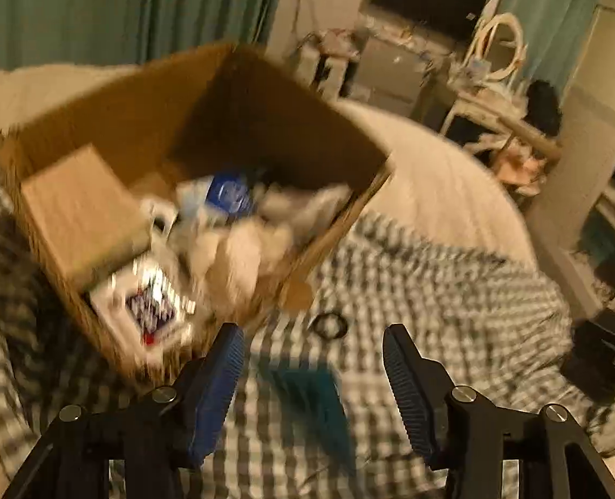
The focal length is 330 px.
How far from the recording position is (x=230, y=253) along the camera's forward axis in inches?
8.18

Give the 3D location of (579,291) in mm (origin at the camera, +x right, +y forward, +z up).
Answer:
(1800, 1642, -283)

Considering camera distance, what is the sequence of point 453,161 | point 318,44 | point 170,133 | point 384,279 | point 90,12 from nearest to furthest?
point 170,133 → point 384,279 → point 453,161 → point 90,12 → point 318,44

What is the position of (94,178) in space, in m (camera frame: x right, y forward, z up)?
(-0.166, 0.216, 0.055)

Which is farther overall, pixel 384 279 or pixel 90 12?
pixel 90 12

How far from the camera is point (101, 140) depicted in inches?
10.11

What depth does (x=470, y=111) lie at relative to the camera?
1670mm

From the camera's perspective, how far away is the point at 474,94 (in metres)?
1.731

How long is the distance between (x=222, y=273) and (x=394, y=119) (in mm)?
573

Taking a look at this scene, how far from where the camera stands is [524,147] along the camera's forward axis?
1464 millimetres

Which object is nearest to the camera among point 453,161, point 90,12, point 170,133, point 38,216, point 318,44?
point 38,216

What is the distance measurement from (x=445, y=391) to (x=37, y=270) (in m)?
0.312

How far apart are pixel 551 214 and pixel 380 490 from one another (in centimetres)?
254.5

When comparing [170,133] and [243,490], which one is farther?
[170,133]

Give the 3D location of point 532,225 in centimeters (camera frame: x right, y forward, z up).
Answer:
(174.4, 214.5, 18.3)

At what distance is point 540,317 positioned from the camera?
384mm

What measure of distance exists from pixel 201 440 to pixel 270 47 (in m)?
2.242

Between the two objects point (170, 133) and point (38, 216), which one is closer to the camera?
point (38, 216)

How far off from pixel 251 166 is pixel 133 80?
7.37 inches

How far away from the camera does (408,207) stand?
1.563ft

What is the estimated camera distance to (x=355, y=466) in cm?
23.7

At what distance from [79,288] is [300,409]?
7.95 inches

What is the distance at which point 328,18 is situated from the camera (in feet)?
5.575
